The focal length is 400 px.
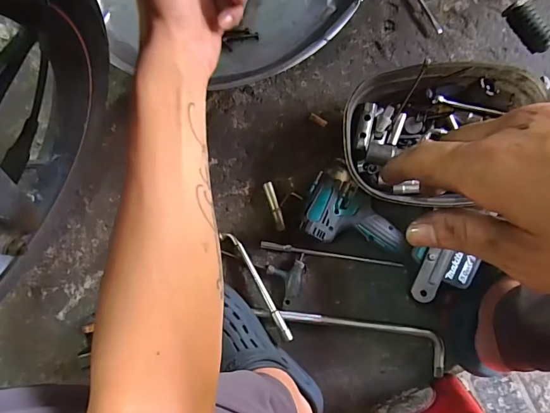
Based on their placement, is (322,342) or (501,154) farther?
(322,342)

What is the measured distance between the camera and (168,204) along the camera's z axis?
0.268 meters

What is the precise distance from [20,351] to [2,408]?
18.37 inches

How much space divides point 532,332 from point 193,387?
372 mm

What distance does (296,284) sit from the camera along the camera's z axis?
1.968 feet

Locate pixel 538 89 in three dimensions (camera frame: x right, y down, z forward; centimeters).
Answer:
(34.8, -15.4, 52.3)

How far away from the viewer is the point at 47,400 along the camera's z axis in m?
0.309

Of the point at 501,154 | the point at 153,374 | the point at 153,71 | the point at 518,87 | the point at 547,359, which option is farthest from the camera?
the point at 518,87

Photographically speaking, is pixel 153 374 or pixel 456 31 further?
pixel 456 31

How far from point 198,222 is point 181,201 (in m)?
0.019

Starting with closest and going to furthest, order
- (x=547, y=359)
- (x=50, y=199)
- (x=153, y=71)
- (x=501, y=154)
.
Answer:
(x=501, y=154) < (x=153, y=71) < (x=547, y=359) < (x=50, y=199)

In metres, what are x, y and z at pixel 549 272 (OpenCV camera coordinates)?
(0.109, 0.026, 0.157)

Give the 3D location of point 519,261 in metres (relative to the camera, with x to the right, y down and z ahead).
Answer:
(0.103, 0.023, 0.167)

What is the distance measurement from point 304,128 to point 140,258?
1.367 ft

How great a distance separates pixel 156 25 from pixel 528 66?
57.9 centimetres

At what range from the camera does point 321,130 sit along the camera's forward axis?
0.617 metres

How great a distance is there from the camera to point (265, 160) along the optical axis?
626mm

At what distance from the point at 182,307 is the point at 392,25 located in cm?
55.2

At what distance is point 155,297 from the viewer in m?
0.255

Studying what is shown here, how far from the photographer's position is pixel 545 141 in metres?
0.155

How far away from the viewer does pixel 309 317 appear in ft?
1.955

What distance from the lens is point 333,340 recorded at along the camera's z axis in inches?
23.66

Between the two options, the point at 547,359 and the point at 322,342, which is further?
the point at 322,342
